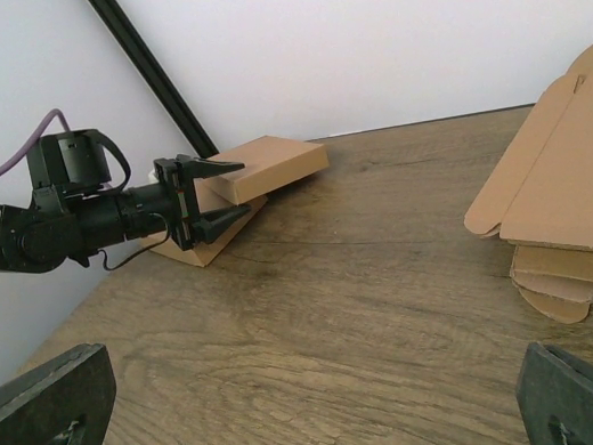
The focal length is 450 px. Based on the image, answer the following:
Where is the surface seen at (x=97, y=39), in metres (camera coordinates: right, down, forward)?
(-0.347, -0.319, 0.771)

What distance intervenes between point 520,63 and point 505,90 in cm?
4.0

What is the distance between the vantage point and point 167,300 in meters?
0.566

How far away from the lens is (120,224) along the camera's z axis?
1.550ft

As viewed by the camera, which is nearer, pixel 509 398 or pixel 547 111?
pixel 509 398

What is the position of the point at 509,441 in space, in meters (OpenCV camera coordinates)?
(0.126, 0.130, 0.262)

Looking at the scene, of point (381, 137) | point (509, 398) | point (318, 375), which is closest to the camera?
point (509, 398)

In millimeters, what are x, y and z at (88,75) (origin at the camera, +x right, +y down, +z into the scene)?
(-356, -251, 759)

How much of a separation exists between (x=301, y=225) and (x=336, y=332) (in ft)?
0.610

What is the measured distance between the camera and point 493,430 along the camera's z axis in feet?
0.887

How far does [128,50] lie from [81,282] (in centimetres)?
41.7

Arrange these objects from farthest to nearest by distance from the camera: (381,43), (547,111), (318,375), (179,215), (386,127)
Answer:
1. (386,127)
2. (381,43)
3. (179,215)
4. (547,111)
5. (318,375)

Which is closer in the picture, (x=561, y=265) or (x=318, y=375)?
(x=561, y=265)

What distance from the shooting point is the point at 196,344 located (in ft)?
1.557

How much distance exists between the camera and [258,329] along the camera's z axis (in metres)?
0.445

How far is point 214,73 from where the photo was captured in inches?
30.53

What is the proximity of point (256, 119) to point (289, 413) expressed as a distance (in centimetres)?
57.0

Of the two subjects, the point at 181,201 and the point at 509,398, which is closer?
the point at 509,398

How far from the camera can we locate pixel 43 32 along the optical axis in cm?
70.6

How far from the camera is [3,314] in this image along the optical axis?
664 mm

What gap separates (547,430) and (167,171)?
45.1 centimetres

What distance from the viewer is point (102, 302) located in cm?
65.1

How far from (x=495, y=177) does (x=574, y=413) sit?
1.154ft
